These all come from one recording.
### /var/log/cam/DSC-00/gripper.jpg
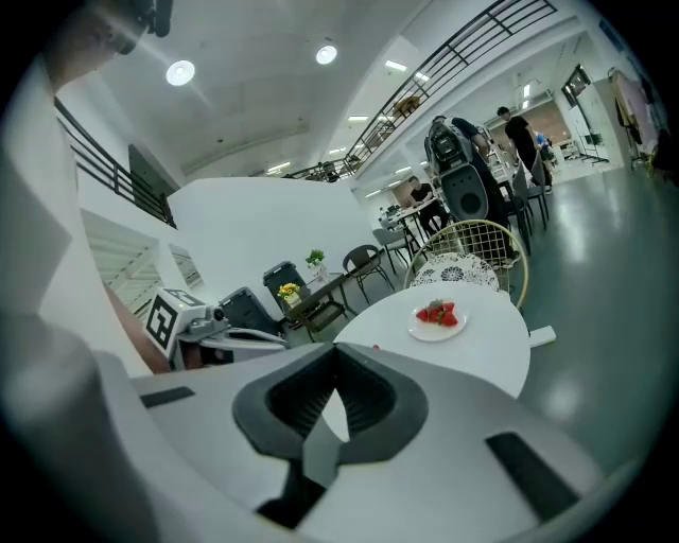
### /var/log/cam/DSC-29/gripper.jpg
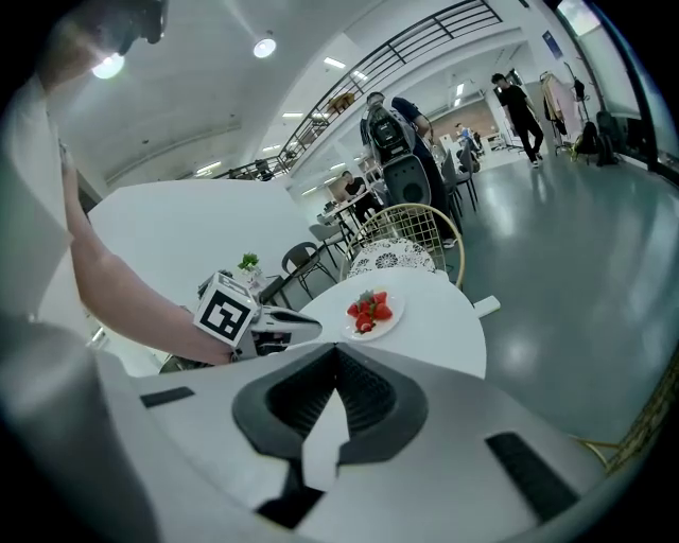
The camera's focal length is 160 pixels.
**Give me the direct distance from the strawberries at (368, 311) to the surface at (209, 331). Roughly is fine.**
0.3 m.

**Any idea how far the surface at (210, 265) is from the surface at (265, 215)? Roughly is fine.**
1.5 m.

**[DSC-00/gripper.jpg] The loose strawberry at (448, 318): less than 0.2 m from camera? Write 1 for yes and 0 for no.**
0

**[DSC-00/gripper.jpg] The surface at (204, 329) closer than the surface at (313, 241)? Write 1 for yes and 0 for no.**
1

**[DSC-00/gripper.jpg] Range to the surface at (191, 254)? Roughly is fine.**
2.3 m.

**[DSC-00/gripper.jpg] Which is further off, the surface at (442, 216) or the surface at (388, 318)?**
The surface at (442, 216).

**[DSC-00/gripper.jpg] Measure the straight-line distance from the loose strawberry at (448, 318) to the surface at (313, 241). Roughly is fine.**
3.1 m.

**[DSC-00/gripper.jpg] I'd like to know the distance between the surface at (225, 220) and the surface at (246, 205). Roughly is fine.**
0.5 m.

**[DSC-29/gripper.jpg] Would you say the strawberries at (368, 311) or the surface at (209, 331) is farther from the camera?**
The strawberries at (368, 311).

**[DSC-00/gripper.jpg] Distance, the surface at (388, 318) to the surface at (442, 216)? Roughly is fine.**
3.0 m.

